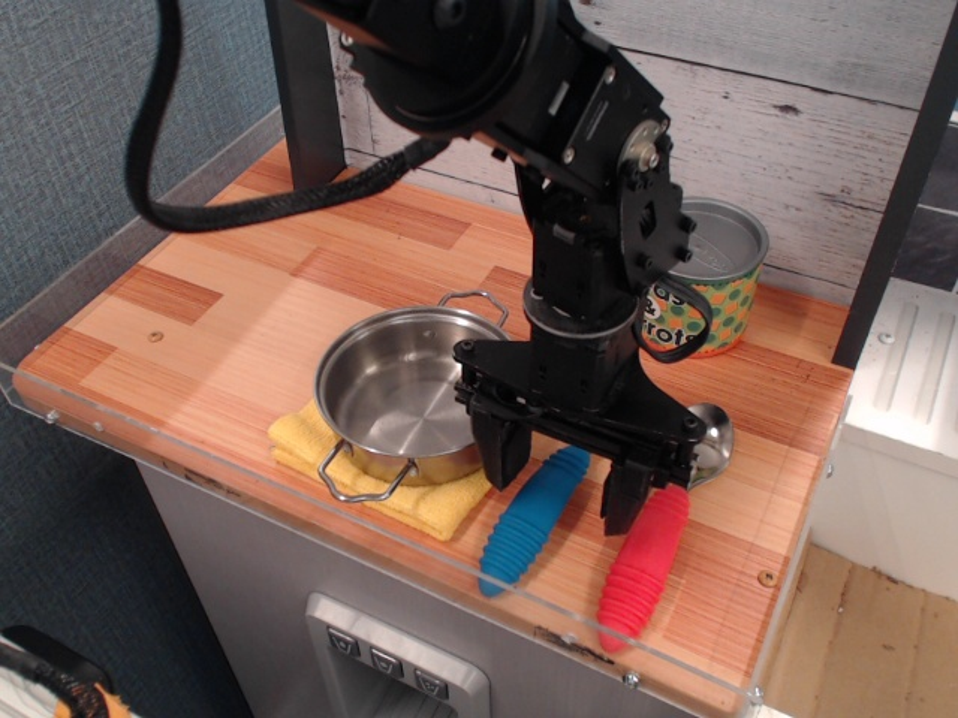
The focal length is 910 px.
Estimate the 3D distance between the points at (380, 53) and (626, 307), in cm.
14.4
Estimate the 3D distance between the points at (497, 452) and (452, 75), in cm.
20.6
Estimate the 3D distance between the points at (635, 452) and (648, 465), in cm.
0.8
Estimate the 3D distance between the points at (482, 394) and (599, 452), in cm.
5.2
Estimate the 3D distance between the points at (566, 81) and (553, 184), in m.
0.078
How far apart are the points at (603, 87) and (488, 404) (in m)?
0.158
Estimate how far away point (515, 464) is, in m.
0.396
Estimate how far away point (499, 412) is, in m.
0.362
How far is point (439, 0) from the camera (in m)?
0.180
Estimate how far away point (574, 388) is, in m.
0.330
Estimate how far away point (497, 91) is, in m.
0.194
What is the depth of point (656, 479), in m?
0.350
